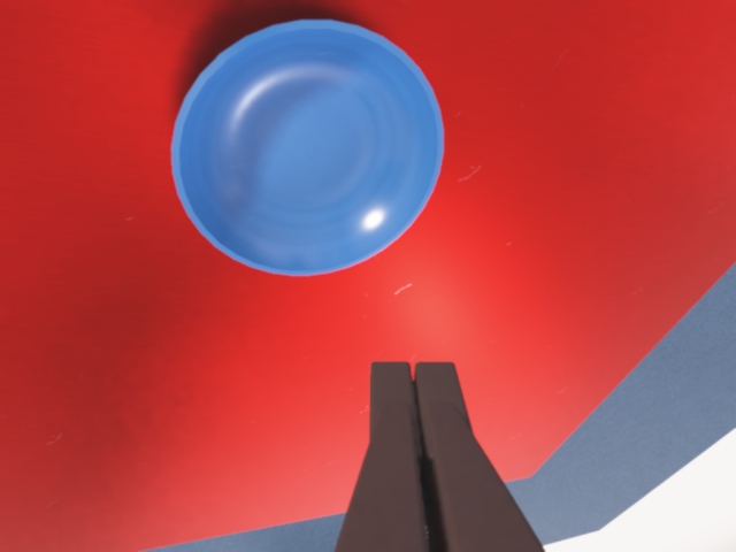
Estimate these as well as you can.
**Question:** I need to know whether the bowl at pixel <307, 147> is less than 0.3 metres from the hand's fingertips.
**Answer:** Yes

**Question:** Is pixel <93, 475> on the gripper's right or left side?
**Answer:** Pretty sure it's left.

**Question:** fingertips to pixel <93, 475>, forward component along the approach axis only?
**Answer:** Pixel <93, 475> is 0.165 metres ahead.

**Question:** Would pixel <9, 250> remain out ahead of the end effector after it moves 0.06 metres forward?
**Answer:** Yes

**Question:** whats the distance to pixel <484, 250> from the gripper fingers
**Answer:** The fingertips are 0.227 metres from pixel <484, 250>.

